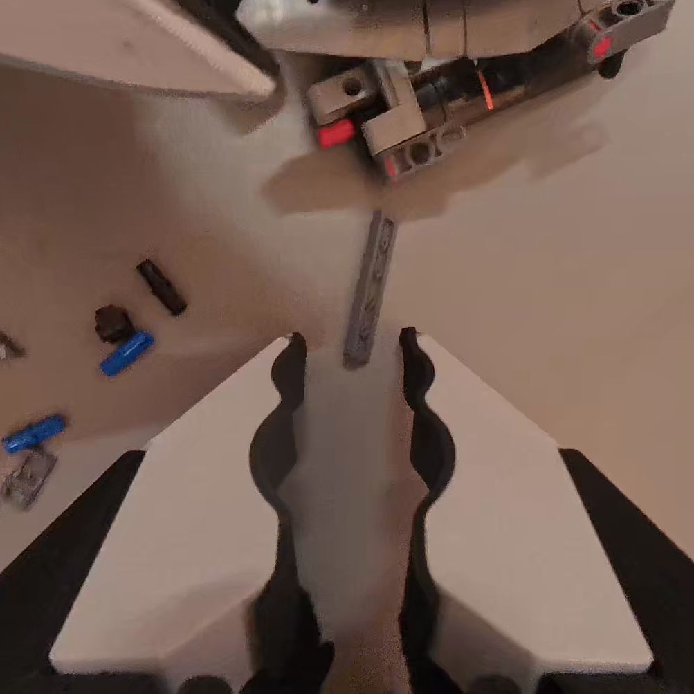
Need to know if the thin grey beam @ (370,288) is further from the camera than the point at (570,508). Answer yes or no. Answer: Yes
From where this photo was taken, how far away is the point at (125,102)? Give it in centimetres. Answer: The depth is 15.9 cm.
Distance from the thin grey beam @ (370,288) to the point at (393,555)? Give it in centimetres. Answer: Around 7.8 cm.
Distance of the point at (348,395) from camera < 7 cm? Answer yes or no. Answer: No
